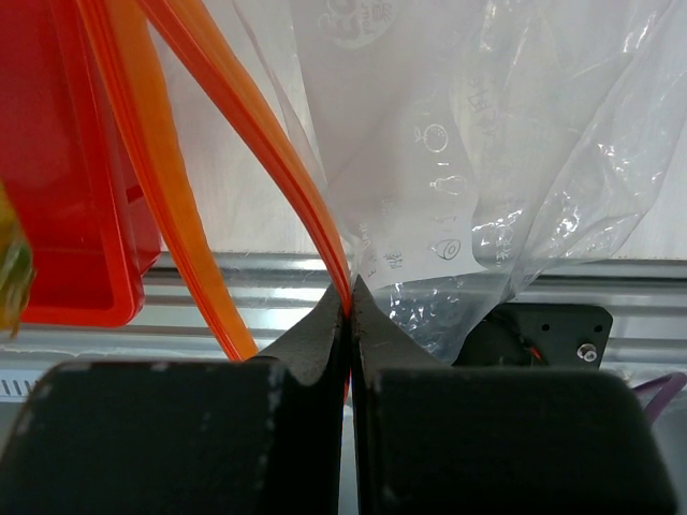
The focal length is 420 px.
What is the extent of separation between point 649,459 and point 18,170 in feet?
1.274

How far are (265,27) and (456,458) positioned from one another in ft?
0.964

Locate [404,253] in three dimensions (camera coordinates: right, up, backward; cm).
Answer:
(5.0, -0.3, -31.0)

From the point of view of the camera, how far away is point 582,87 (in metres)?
0.276

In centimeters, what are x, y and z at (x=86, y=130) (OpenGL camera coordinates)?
(-13.8, 6.5, -22.6)

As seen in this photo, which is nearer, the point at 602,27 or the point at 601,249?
the point at 602,27

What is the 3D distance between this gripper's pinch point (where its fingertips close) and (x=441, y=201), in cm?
17.9

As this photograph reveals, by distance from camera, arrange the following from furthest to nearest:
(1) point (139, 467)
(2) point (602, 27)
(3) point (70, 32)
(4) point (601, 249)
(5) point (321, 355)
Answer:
(4) point (601, 249)
(2) point (602, 27)
(3) point (70, 32)
(5) point (321, 355)
(1) point (139, 467)

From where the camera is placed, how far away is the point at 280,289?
1.105 ft

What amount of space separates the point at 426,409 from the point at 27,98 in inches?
14.22

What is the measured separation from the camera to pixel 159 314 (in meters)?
0.346

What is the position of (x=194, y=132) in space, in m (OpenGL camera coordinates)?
(-0.103, 0.084, -0.298)

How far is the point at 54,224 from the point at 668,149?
18.43 inches

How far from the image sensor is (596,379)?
0.102 ft

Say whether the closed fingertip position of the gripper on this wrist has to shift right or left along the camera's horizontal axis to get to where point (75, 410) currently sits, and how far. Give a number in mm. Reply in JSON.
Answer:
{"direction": "left", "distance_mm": 18}

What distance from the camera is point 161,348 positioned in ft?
1.169

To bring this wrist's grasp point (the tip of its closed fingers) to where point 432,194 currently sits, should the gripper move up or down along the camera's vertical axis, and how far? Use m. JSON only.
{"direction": "up", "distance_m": 0.057}

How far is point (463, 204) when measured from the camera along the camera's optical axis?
300 millimetres

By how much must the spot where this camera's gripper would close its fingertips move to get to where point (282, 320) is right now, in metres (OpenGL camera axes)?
(-0.045, -0.042, -0.194)

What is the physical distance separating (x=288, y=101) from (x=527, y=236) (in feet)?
0.667

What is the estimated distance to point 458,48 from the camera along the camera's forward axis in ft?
0.886

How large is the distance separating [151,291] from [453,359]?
0.811 feet

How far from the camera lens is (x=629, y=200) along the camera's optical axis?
0.300 m

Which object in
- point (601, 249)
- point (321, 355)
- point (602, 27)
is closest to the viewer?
point (321, 355)

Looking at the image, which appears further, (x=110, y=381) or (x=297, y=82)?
(x=297, y=82)

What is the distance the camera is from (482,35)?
268 millimetres
